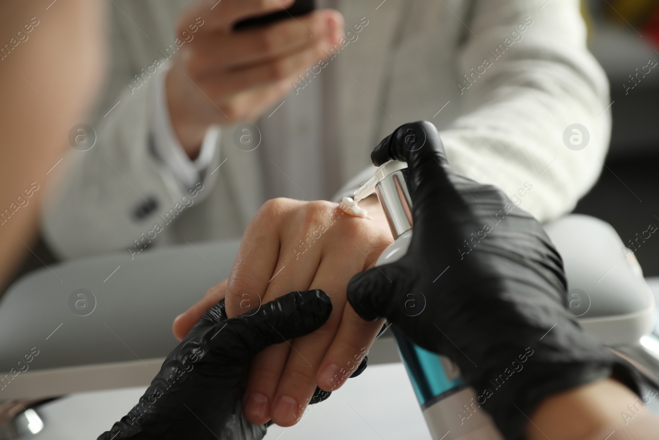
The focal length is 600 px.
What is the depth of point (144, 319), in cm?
33.2
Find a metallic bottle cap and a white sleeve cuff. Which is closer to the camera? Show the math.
Metallic bottle cap: at (395, 196), depth ≈ 23.4 cm
White sleeve cuff: at (172, 142), depth ≈ 54.4 cm
Depths: 23.4 < 54.4
Answer: metallic bottle cap
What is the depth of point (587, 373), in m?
0.177
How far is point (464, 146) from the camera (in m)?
0.368
